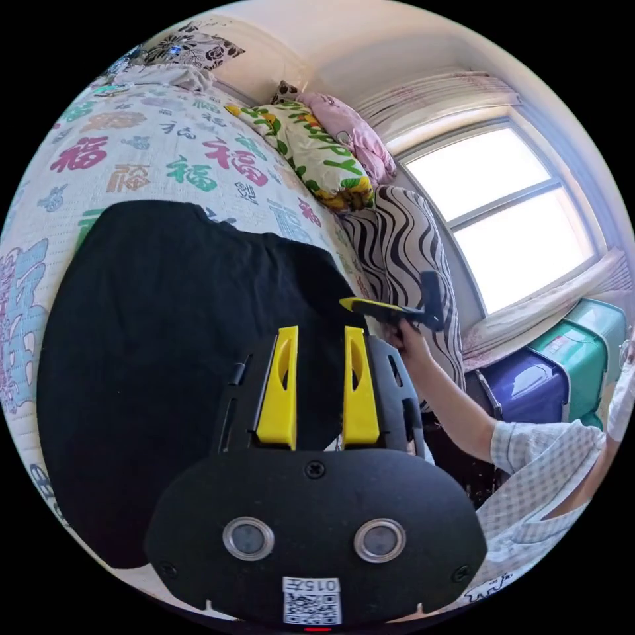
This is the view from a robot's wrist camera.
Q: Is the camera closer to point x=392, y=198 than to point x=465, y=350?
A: Yes.
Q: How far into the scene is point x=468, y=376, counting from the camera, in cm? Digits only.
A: 67.1
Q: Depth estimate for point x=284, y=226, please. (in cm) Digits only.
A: 39.9
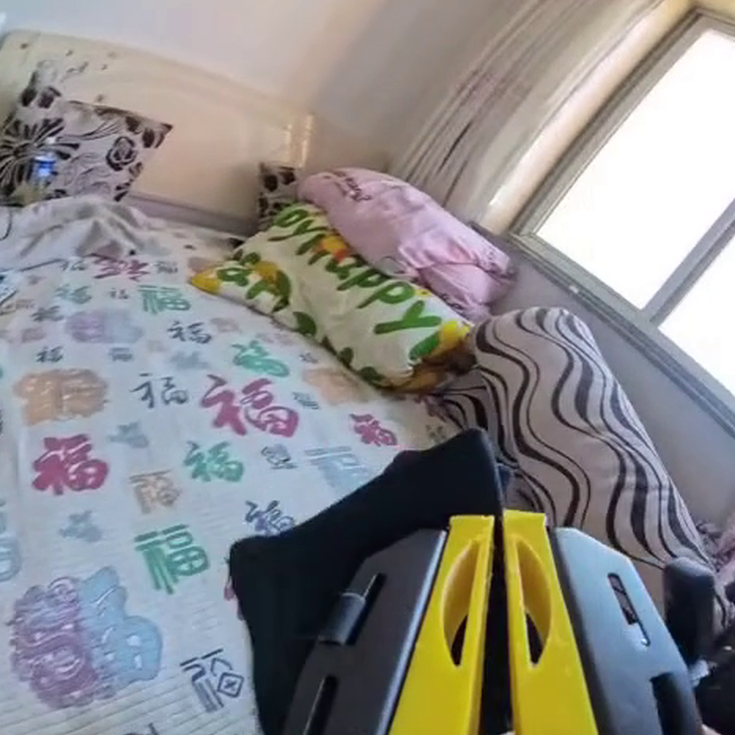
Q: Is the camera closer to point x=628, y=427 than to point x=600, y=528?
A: No.
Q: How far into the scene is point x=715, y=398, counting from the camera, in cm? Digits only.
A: 105.7
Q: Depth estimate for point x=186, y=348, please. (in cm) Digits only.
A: 100.5
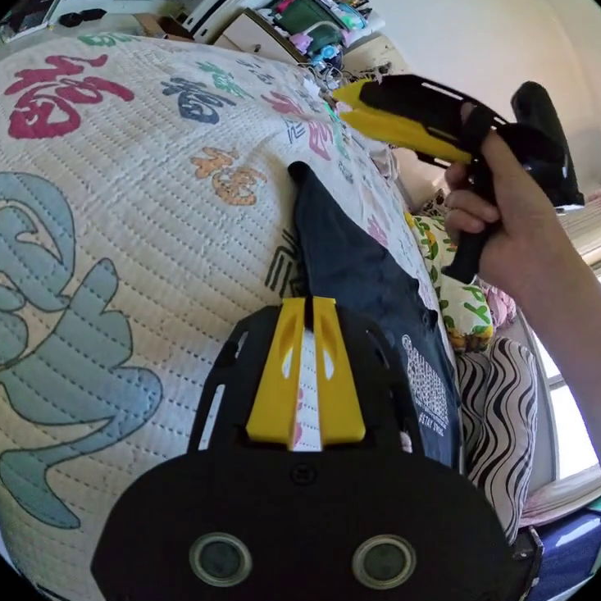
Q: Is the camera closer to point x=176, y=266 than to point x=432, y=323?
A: Yes.
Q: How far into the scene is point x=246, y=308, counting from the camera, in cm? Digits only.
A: 14.2
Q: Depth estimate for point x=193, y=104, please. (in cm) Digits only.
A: 15.1
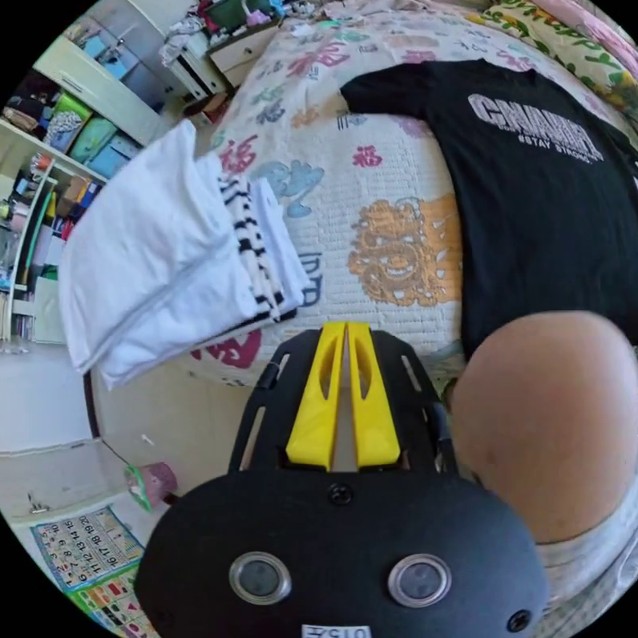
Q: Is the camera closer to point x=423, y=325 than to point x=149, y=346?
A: No.
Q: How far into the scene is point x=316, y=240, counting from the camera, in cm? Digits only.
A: 31.1
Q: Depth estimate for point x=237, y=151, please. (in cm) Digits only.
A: 38.7
